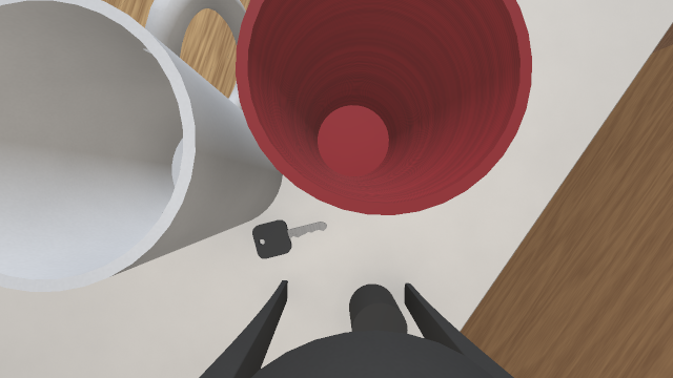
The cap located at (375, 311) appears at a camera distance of 5.5 inches.
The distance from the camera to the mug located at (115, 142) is 4.7 inches.
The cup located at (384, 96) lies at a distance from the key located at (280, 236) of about 4.2 inches.
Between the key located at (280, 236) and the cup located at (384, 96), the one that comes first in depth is the cup.
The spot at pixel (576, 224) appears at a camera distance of 21.7 inches.
